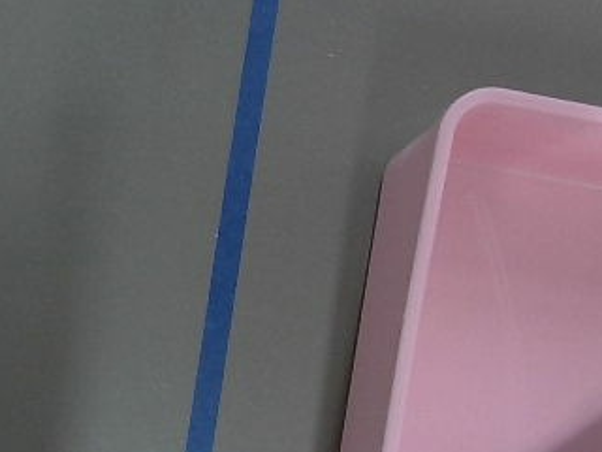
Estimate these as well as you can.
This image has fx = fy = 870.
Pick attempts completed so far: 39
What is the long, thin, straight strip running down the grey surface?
A strip of tape

I want to know how far point (113, 257) is from the camera.
0.326 meters.

Looking at this photo, what's the depth of the pink tray located at (535, 349)?
0.347 meters.

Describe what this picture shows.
An empty-looking pink plastic container, partly out of frame, sits on a grey surface to the right of a strip of blue tape.

Estimate depth: point (433, 115).
0.341 meters.

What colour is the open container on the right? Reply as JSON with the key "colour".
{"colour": "pink"}

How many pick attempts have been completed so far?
So far, 39 pick attempts have been completed.

